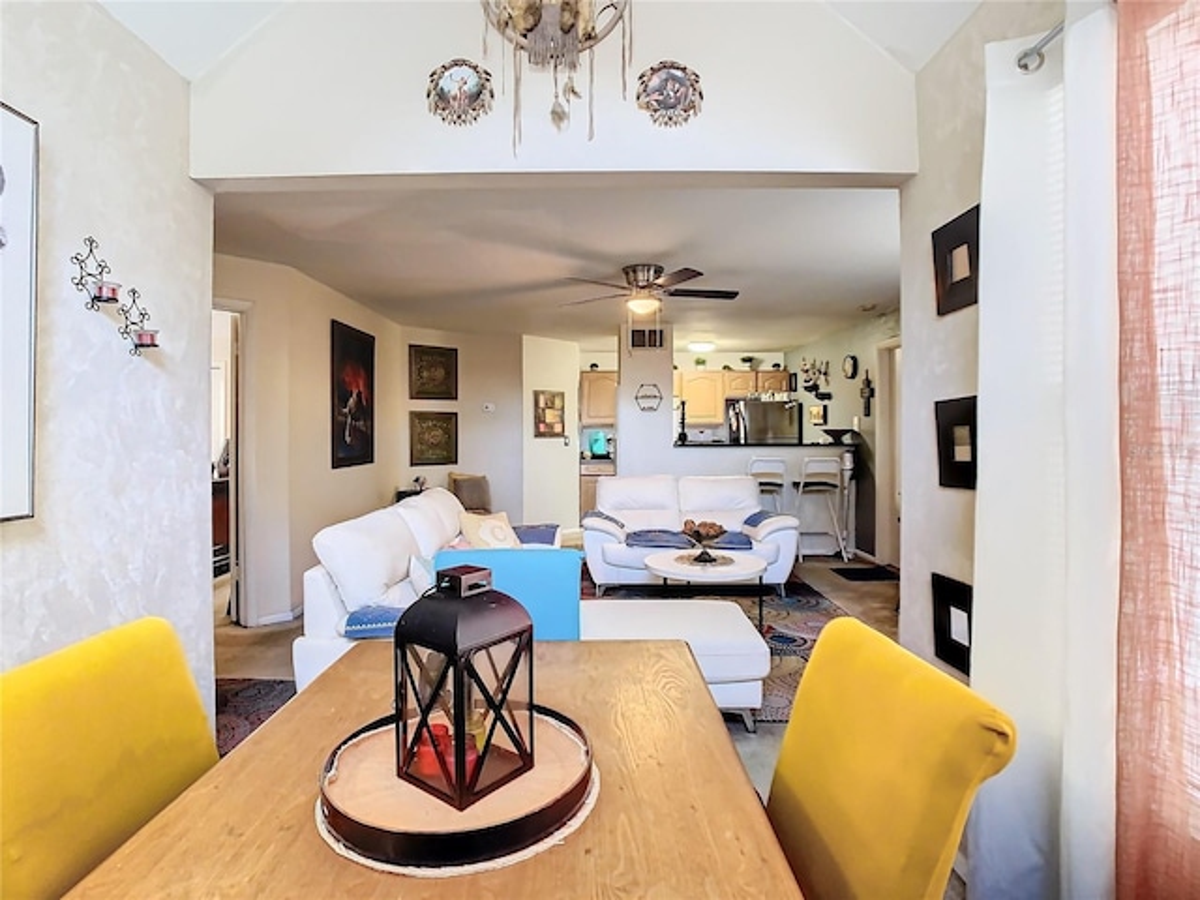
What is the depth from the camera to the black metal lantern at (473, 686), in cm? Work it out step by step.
Opposite edges: (461, 565), (465, 808)
True span across the view ≈ 34.5 cm
Span in the image = √((465 - 461)² + (808 - 565)²) = 243 px
Focal length ≈ 620 px
Depth = focal length × true span / span in the image = 620 × 34.5 / 243 = 88.0 cm
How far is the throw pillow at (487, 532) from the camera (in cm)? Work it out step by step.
Opposite edges: (461, 532), (515, 532)
True span across the view ≈ 33.1 cm
Span in the image = 515 - 461 = 54 px
Depth = focal length × true span / span in the image = 620 × 33.1 / 54 = 380.0 cm
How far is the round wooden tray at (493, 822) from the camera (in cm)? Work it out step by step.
Opposite edges: (320, 800), (597, 777)
True span across the view ≈ 37.6 cm
Span in the image = √((597 - 320)² + (800 - 777)²) = 278 px
Depth = focal length × true span / span in the image = 620 × 37.6 / 278 = 83.9 cm
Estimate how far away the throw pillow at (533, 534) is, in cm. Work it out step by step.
Opposite edges: (512, 529), (559, 529)
True span across the view ≈ 33.1 cm
Span in the image = 559 - 512 = 47 px
Depth = focal length × true span / span in the image = 620 × 33.1 / 47 = 436.6 cm
